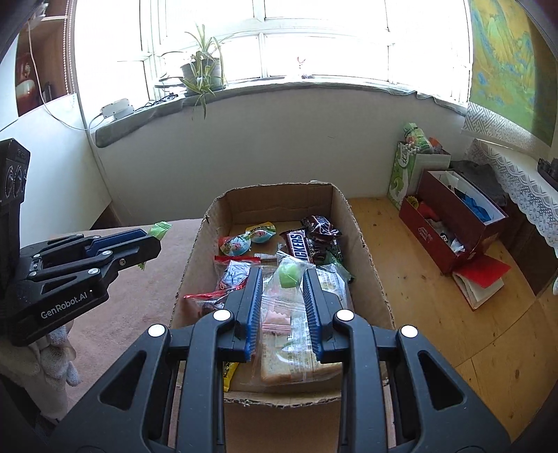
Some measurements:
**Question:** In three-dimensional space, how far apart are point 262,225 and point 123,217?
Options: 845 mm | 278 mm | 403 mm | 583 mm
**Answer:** 845 mm

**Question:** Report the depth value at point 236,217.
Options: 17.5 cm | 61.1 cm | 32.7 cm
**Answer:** 32.7 cm

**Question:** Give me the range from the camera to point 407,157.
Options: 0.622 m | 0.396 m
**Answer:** 0.622 m

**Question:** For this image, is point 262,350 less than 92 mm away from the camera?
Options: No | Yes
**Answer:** No

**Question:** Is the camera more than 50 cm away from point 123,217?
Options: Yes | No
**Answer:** Yes

